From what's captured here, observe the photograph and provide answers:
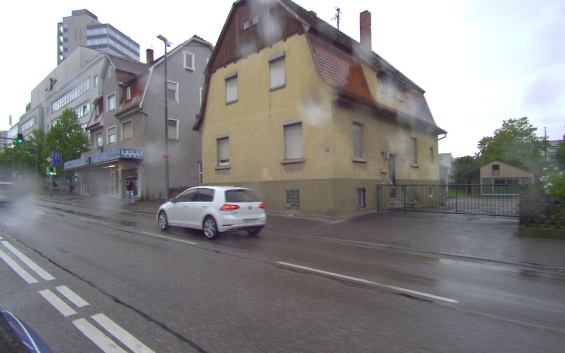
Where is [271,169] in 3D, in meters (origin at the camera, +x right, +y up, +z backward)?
(-0.49, 0.29, -14.22)

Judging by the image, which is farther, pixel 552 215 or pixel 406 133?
pixel 406 133

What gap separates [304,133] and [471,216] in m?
7.40

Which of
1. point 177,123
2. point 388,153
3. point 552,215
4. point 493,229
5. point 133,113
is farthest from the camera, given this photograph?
point 177,123

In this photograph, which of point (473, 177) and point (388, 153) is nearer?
point (388, 153)

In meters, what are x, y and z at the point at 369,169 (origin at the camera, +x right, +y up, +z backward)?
(3.79, 0.32, -14.04)

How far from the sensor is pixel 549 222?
25.8ft

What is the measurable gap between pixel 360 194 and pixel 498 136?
68566mm

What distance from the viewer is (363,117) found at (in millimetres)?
13914

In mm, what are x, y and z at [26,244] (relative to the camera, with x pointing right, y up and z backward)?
(-6632, -1705, -8392)

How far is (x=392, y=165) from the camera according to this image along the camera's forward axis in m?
16.2

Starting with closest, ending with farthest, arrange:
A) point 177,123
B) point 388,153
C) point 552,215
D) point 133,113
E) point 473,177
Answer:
1. point 552,215
2. point 388,153
3. point 133,113
4. point 177,123
5. point 473,177

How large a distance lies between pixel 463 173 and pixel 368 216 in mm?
52142

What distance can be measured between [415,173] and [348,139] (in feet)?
22.8

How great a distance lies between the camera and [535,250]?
7.40m

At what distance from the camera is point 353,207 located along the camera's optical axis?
12938mm

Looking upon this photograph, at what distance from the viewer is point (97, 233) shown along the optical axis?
1021 centimetres

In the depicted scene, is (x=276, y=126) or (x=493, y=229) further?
(x=276, y=126)

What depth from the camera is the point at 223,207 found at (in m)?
8.44

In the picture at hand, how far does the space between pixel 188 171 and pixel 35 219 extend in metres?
12.4

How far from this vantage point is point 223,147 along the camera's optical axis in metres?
16.9

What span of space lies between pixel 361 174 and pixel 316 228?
391 cm

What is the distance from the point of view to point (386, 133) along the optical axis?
15415mm
